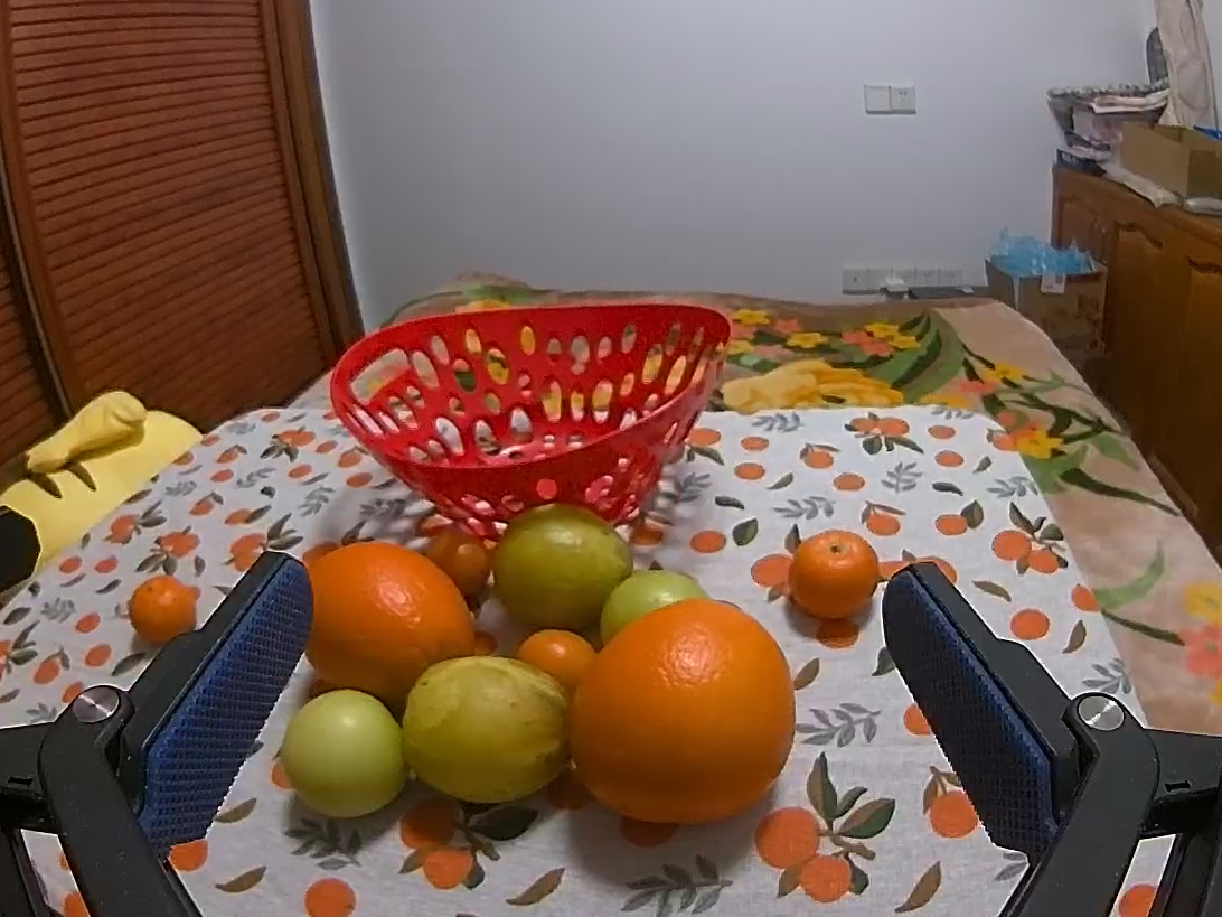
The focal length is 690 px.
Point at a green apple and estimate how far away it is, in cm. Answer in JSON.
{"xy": [645, 591], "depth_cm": 28.4}
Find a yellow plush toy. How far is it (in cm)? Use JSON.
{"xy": [115, 446], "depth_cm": 73.6}
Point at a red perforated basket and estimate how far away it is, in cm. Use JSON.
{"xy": [514, 410], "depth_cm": 51.8}
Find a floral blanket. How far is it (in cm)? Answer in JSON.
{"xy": [1073, 480], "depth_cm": 76.6}
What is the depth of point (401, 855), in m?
0.209
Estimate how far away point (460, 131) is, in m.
2.306
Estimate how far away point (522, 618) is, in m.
0.308
